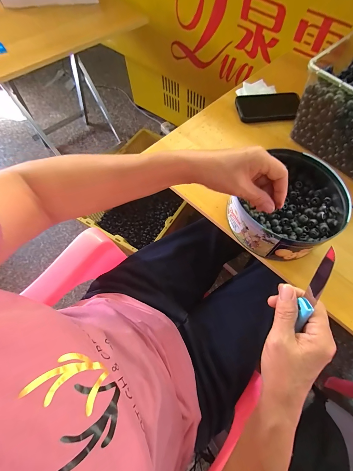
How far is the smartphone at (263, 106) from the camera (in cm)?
51.8
